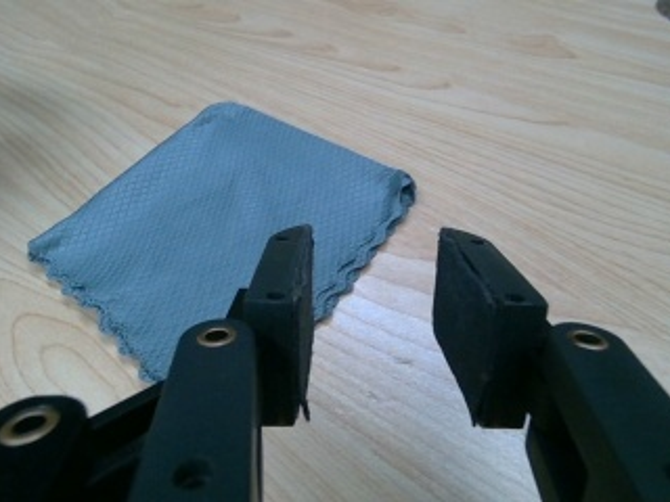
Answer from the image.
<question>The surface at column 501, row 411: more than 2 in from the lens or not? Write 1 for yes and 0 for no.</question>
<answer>1</answer>
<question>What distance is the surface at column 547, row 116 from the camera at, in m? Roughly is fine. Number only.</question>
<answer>0.23</answer>
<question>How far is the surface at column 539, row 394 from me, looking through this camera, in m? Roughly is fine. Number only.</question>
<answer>0.07</answer>
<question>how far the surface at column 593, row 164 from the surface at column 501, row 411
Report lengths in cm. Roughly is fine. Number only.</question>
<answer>17</answer>
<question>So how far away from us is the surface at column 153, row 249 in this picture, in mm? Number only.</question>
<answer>193</answer>
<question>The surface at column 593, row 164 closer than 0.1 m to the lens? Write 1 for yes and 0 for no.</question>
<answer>0</answer>
